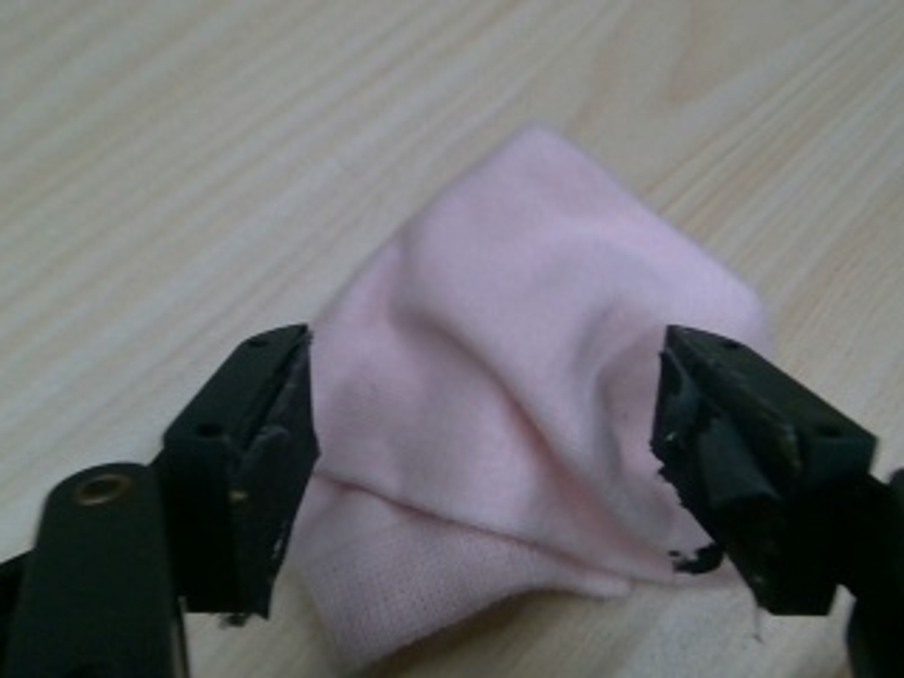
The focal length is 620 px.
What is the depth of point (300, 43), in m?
0.161
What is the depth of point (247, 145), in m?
0.148
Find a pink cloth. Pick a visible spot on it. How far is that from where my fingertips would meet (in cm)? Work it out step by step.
Where the fingertips would meet: pixel (487, 380), depth ≈ 11.4 cm
Pink cloth: pixel (487, 495), depth ≈ 9.9 cm
Ahead = object depth − fingertip depth = 9.9 − 11.4 = -1.5 cm
Right of the fingertips ≈ -0.1 cm
Down from the fingertips ≈ 1.8 cm
Straight-line distance = √(ahead² + right² + down²) = √((-1.5)² + (-0.1)² + 1.8²) = 2.3 cm
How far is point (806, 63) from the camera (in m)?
0.165
